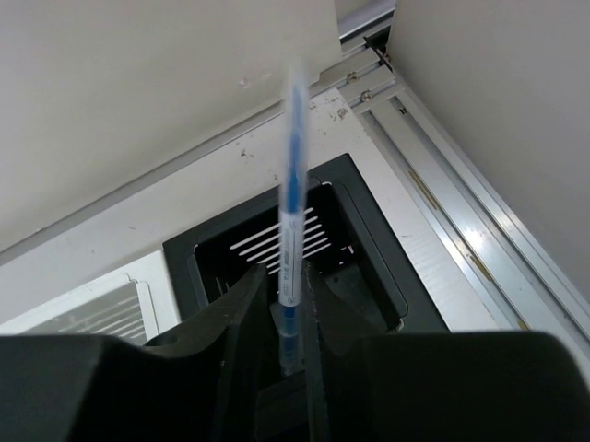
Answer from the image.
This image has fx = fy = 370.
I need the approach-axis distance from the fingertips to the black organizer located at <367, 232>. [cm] 2.0 cm
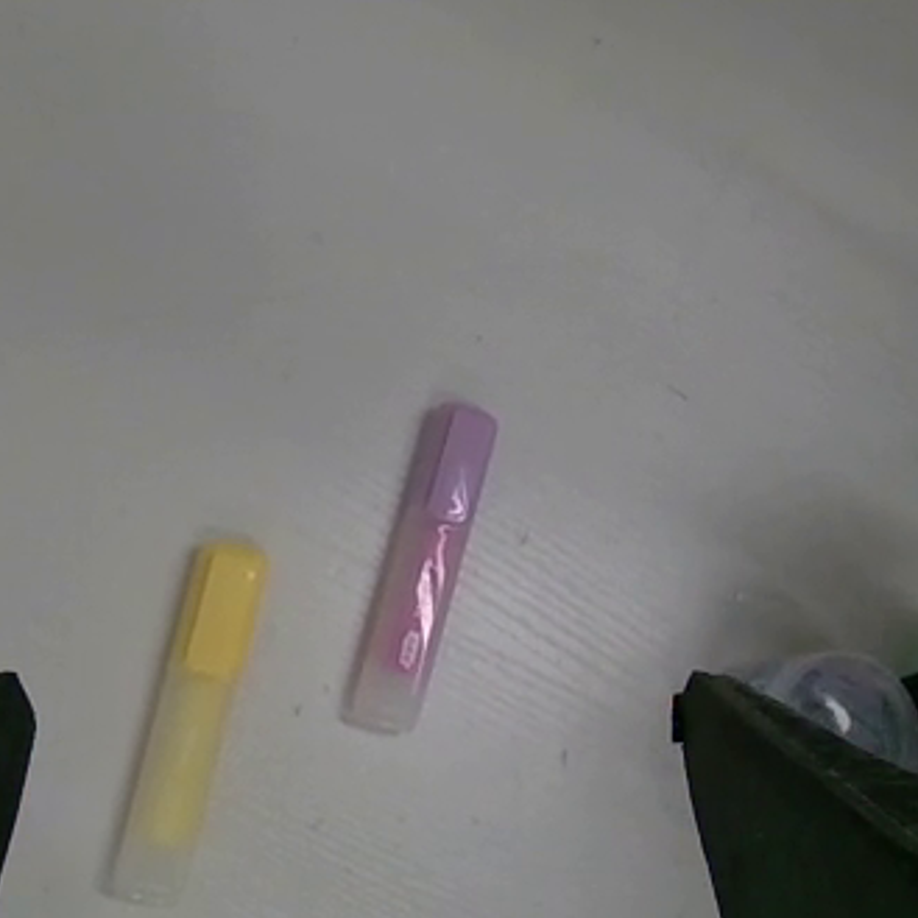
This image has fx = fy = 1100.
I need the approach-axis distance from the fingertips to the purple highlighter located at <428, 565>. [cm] 15.8 cm
